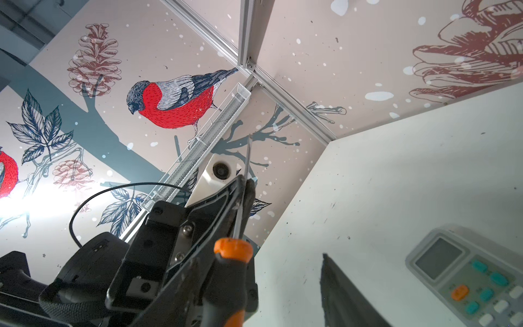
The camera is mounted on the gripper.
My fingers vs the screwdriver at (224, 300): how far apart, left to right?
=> Left by 0.014 metres
